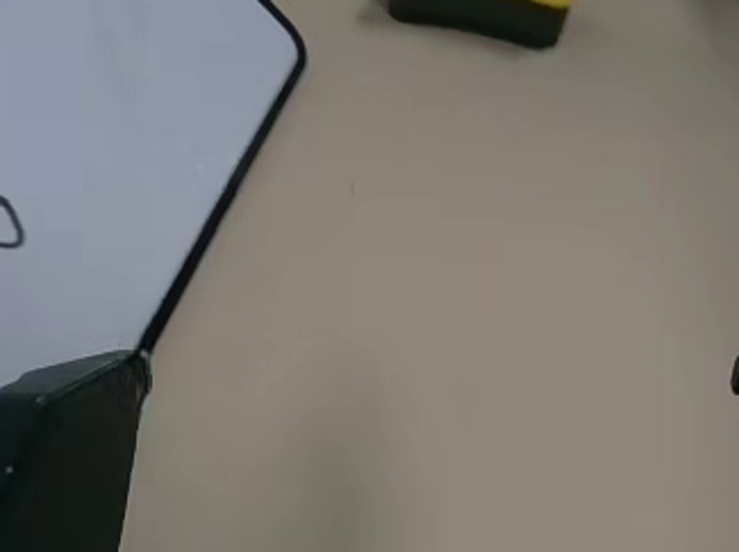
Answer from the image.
How far away from the viewer does pixel (x=717, y=80) sit? Round it.
Answer: 34 centimeters
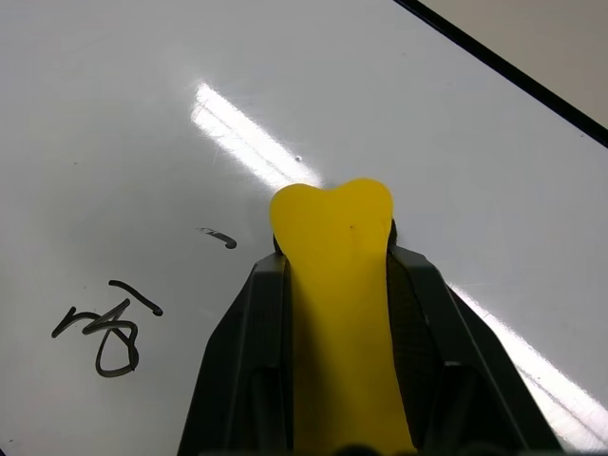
How far away from the viewer does pixel (x=459, y=353) sit? Round it.
Answer: 6 centimeters
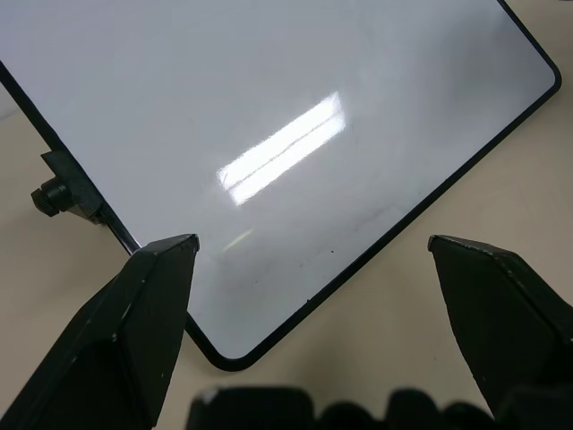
How far away from the viewer does pixel (x=233, y=303) sit? Round it.
Answer: 15 centimeters
